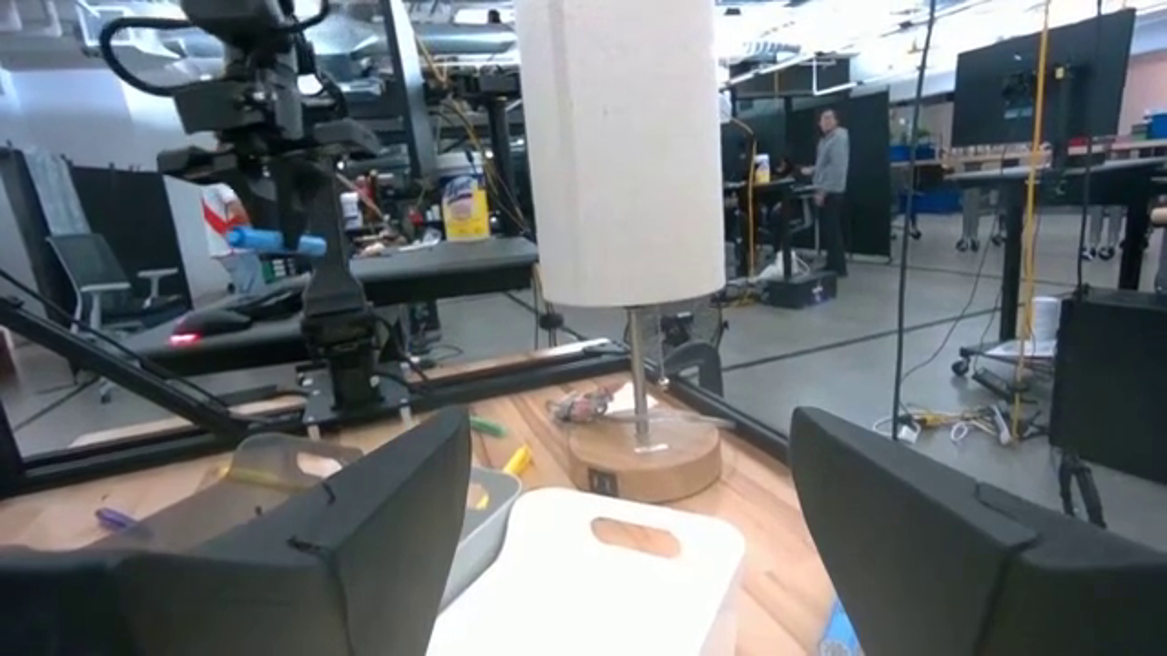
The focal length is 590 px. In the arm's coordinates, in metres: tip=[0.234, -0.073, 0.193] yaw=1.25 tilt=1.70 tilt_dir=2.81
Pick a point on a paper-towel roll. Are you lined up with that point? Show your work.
Paper-towel roll: pixel (617, 70)
Where the gripper would land if it went straight down: below the image
Offset right in the image ≈ 0.026 m
Offset up in the image ≈ 0.316 m
Image right, in the arm's axes = (cos(yaw), sin(yaw)) = (cos(1.25), sin(1.25)) = (0.315, 0.949)
Image up, in the arm's axes = (-sin(yaw), cos(yaw)) = (-0.949, 0.315)
Move = offset right × image right + offset up × image up = 0.026 × (0.315, 0.949) + 0.316 × (-0.949, 0.315) = (-0.292, 0.124) m
New position = tip + move = (0.234, -0.073) + (-0.292, 0.124) = (-0.058, 0.051) m
Length of the move = √((-0.292)² + 0.124²) = 0.317 m
Lined up (within 0.02 m)? 0.317 ≥ 0.02, so no
